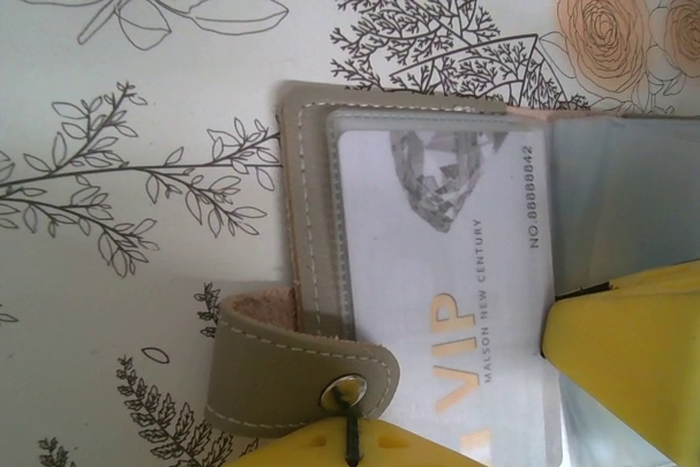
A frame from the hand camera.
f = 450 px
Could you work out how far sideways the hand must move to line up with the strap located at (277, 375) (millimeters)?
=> 14 left
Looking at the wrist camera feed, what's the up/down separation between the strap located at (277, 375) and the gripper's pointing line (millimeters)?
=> 20 up
